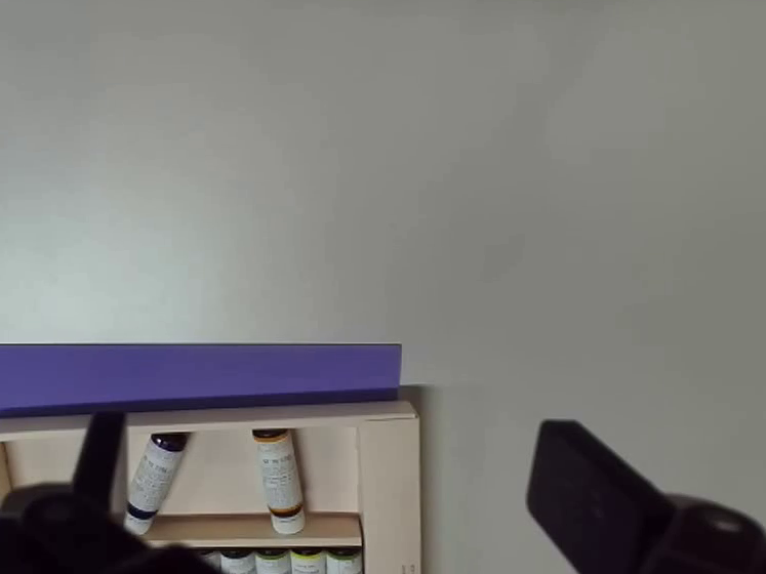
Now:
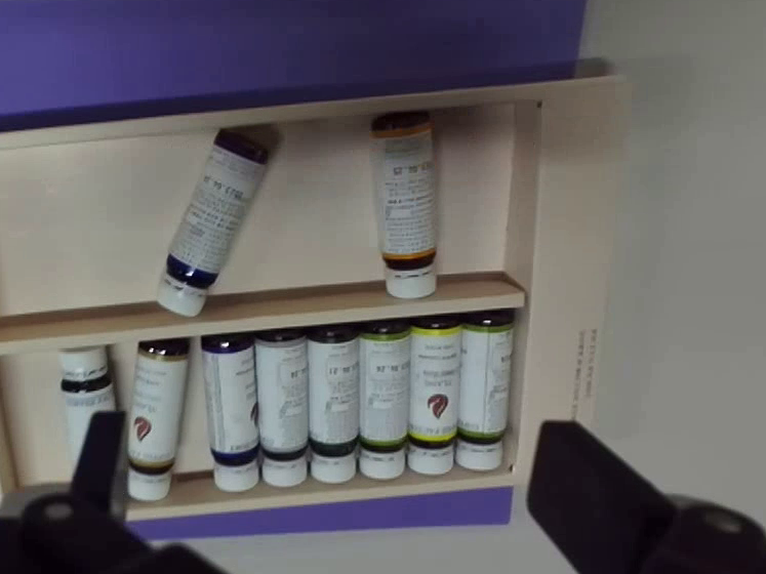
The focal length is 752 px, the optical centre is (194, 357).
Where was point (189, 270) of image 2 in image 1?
[137, 510]
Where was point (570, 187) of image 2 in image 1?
[385, 477]
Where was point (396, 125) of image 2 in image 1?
[265, 436]
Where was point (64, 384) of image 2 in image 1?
hidden
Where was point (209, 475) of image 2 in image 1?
out of view
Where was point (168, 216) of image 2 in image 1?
[131, 468]
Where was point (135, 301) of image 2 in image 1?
hidden
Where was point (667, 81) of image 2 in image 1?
[467, 400]
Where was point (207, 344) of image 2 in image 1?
hidden
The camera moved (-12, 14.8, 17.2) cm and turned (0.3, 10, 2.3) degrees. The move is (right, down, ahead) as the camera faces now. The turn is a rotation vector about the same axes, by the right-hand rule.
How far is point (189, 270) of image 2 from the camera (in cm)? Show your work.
Same point in image 1: (137, 510)
Lens distortion: small
Without the rotation = (137, 510) rotated by (-0.3, -10, -2.3) degrees = (8, 523)
Disparity in y = 523 − 270 = 253 px
Pixels from centre = 523 − 357 = 166 px
Depth = (focal length × move down − pixels from centre × move ahead) / disparity = (752 × 14.8 − 166 × 17.2) / 253 = (11129.6 − 2855.2) / 253 = 8274.4 / 253 = 32.7 cm
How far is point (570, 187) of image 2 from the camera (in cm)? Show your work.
Same point in image 1: (385, 477)
Lens distortion: small
Without the rotation = (385, 477) rotated by (-0.3, -10, -2.3) degrees = (255, 473)
Disparity in x = 255 − 570 = -315 px
Pixels from centre = 255 − 194 = 61 px
Depth = (focal length × move right − pixels from centre × move ahead) / disparity = (752 × (-12) − 61 × 17.2) / (-315) = (-9024 − 1049.2) / (-315) = -10073.2 / (-315) = 32.0 cm
